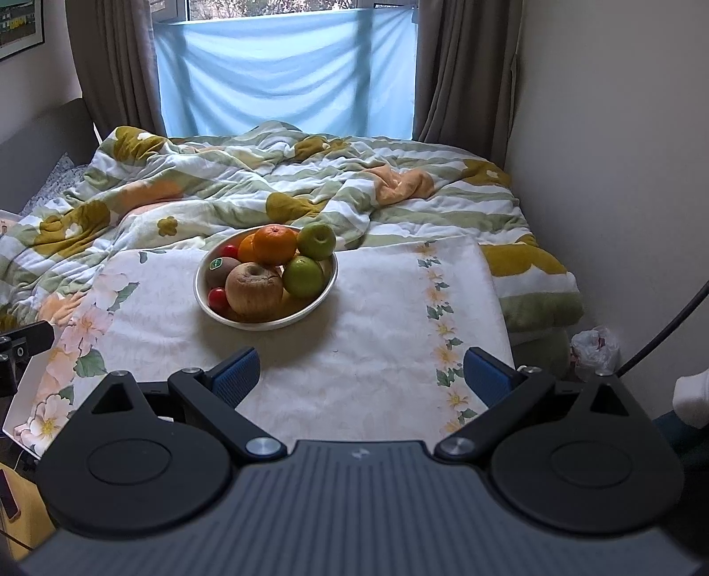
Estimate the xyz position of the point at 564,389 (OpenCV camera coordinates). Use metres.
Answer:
(0.058, 0.033, 0.076)

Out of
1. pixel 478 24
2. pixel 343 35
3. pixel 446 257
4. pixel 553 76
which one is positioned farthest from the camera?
pixel 343 35

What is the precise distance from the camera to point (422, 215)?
0.922 meters

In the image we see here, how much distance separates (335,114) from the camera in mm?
1476

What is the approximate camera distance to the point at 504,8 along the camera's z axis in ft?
3.041

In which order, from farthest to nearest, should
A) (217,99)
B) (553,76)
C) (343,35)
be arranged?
(217,99) → (343,35) → (553,76)

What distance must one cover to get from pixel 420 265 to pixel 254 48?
55.33 inches

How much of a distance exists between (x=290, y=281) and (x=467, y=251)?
0.278 meters

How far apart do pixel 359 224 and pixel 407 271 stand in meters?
0.380

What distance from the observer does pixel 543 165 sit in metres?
1.002

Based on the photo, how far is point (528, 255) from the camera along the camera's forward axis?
63.6 cm

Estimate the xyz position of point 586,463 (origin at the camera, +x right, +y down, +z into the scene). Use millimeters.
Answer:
(43, 36, 43)

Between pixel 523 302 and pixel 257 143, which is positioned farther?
pixel 257 143

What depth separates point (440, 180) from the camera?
1.032 metres

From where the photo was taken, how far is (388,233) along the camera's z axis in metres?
0.859

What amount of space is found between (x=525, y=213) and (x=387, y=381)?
1091 millimetres

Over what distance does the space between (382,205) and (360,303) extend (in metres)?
0.570

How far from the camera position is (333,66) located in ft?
4.328

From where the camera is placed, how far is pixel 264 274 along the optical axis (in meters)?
0.379

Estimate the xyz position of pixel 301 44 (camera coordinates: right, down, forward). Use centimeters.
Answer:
(-25.8, -104.5, 123.9)

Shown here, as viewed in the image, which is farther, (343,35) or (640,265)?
(343,35)

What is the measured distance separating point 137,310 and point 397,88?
146.0 cm

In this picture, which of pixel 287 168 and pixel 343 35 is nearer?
pixel 287 168
